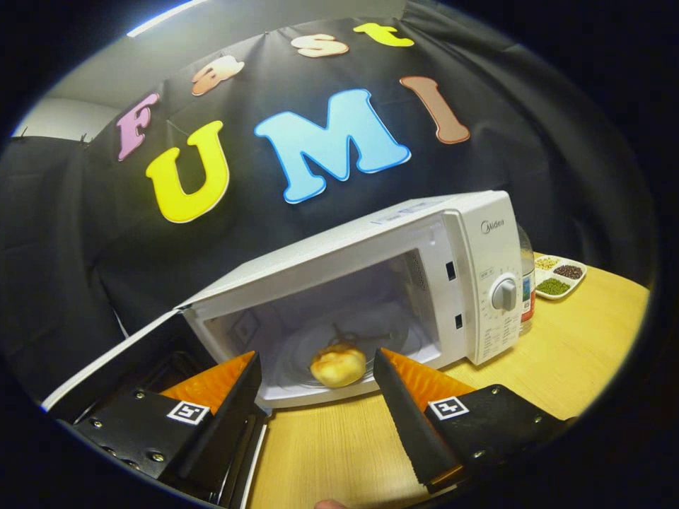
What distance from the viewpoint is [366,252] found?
0.195 meters

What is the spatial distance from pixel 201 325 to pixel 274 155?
20.60 inches

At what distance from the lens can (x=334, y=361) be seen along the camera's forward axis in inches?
9.93

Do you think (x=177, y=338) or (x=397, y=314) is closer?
(x=177, y=338)

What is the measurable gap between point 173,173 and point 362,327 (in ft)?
2.352

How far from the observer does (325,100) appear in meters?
0.511

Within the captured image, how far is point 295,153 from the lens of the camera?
54.3 cm

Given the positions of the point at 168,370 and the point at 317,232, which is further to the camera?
the point at 317,232

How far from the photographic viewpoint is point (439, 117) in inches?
20.00

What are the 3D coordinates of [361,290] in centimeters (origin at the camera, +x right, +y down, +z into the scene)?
(4.9, 9.1, 51.2)

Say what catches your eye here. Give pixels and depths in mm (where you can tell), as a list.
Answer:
- door (119,367)
- microwave (395,283)
- bun (338,365): 249 mm

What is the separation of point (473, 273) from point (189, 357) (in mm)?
295

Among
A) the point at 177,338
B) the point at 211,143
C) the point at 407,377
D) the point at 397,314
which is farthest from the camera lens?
the point at 211,143

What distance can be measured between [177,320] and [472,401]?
24.3 centimetres

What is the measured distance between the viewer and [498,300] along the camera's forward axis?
0.655 ft

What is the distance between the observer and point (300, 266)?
0.188m

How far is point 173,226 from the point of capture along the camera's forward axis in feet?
1.832

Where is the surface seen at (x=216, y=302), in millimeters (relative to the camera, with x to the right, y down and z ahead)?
(-113, 51, 187)
